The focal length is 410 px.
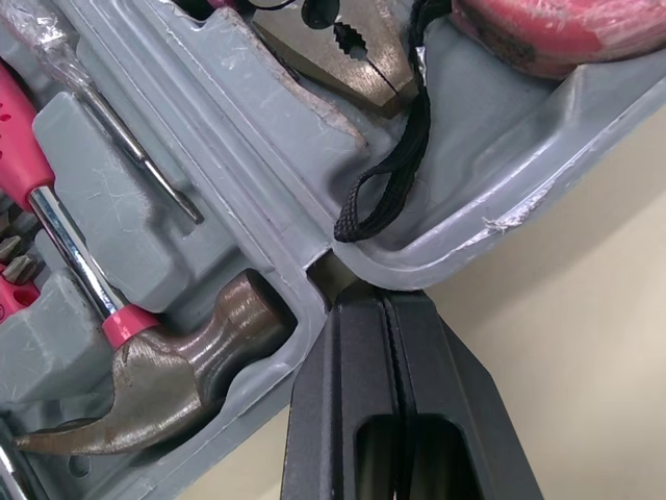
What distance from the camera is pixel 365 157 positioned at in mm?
96

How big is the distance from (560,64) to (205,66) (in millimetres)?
83

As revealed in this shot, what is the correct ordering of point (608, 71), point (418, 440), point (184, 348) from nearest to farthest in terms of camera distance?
1. point (418, 440)
2. point (608, 71)
3. point (184, 348)

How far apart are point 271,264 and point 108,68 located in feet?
0.246

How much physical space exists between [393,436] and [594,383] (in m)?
0.064

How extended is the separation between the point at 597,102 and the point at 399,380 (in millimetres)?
67

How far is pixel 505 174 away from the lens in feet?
0.283

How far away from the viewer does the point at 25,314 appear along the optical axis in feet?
0.371

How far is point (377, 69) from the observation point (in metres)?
0.093

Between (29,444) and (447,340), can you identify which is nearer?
(447,340)

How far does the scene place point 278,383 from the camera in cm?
9.2

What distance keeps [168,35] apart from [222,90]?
2.3 cm

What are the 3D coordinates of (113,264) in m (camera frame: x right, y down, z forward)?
(-0.059, 0.003, 0.109)

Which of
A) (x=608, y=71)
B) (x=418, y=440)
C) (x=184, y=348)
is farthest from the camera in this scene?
(x=184, y=348)

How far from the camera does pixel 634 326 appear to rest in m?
0.095

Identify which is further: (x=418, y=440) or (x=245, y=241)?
(x=245, y=241)

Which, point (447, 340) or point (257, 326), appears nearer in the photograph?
point (447, 340)

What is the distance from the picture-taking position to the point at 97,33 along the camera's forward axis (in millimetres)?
112

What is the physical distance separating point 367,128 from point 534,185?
0.126 feet

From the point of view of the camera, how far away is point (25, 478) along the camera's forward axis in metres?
0.112

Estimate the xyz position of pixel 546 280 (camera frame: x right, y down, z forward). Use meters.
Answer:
(0.051, 0.006, 0.100)

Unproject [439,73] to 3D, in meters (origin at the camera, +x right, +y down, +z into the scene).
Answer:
(0.024, -0.043, 0.097)

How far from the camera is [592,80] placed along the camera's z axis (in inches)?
3.18
